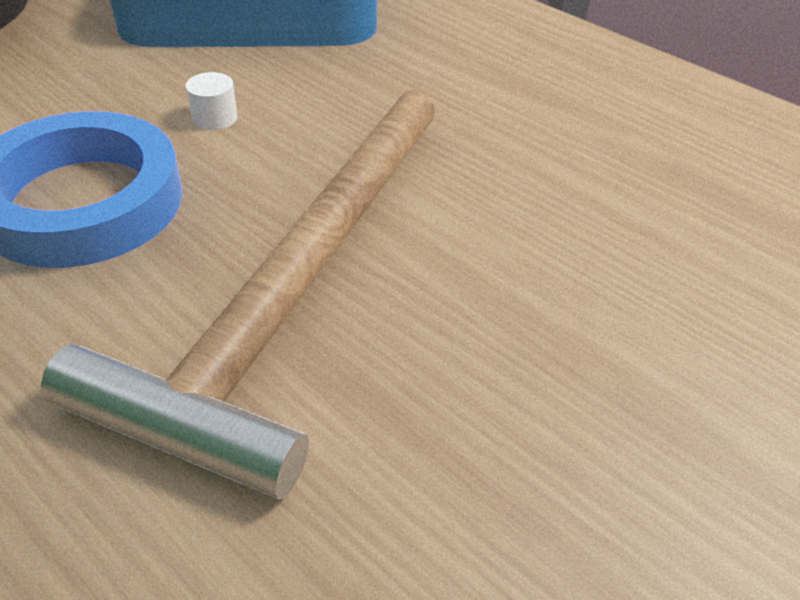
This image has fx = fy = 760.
Estimate the camera's range to the hammer seen at <239, 337>. Tell me briefly.
Answer: Around 32.7 cm.
Tell me the distance between the camera and the cylinder seen at <212, 101>. Tell me briefly.
Answer: About 46.5 cm from the camera.
Could you check which is nearer to the camera, the spot at <402, 553> or the spot at <696, 267>? Tell me briefly.
Answer: Looks like the spot at <402, 553>.
Which is closer to the camera if you compare the spot at <177, 345> and the spot at <240, 422>? Answer in a sentence.
Answer: That would be the spot at <240, 422>.
Estimate how far the spot at <240, 422> lies from the hammer seen at <239, 337> in the physical scene. Tell me briefly.
Answer: Just about 4.7 cm.
How far away does the spot at <794, 141> sit from the point where this was shot? Tell me briefly.
Answer: 49.4 cm.
